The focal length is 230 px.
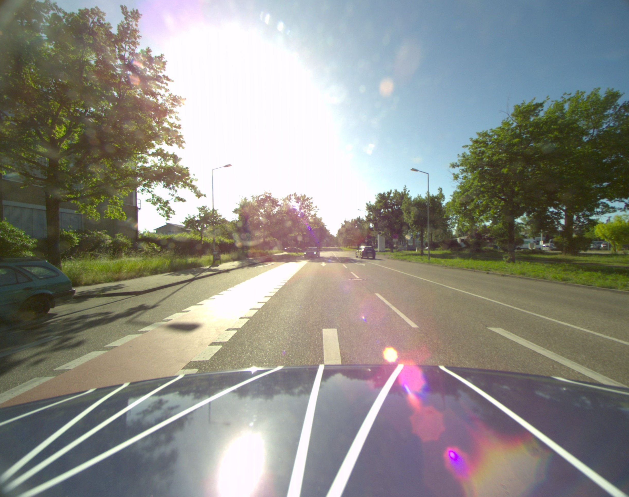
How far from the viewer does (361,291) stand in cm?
828

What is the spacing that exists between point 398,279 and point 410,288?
94.4 inches

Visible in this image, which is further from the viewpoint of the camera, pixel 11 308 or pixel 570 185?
pixel 570 185

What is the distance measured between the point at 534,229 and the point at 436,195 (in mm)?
14472

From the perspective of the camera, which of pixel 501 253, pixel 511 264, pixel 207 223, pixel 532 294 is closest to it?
pixel 532 294

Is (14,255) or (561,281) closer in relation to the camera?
(561,281)

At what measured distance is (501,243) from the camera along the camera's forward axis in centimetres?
2689

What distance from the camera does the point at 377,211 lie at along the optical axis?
35.9 meters

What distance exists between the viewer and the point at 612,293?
764 centimetres

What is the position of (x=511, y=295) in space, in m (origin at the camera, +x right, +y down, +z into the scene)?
(6.78, 1.61, 7.79)

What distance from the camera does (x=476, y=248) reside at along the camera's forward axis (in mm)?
31411

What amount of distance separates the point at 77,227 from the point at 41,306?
19387mm

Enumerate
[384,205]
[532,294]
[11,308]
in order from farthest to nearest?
[384,205] → [532,294] → [11,308]

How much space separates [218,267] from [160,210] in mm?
5595

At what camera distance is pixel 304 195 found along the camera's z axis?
4106cm

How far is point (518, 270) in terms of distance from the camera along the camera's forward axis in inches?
495

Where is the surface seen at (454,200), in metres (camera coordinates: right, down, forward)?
(9.70, -3.31, 15.82)

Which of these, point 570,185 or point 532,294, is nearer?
point 532,294

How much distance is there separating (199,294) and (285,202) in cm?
3334

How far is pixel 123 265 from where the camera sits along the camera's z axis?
12307 millimetres

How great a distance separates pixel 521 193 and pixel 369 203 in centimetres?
2818

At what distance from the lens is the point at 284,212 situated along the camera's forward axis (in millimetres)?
45626

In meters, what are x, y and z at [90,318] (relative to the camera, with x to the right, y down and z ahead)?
(-5.86, 1.83, 6.34)
